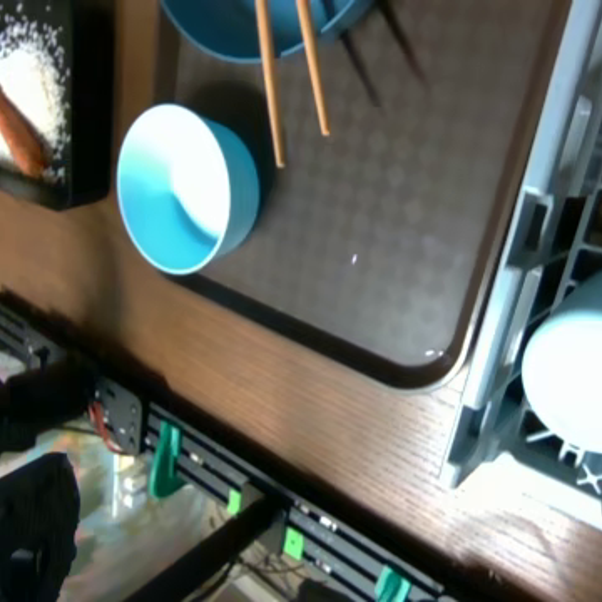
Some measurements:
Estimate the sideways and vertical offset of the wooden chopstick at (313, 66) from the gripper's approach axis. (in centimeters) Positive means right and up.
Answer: [-1.0, 6.4]
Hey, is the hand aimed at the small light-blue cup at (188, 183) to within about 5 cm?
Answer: No.
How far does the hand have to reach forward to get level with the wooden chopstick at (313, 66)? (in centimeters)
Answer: 24.3
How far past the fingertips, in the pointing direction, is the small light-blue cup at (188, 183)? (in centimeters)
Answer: 36.5
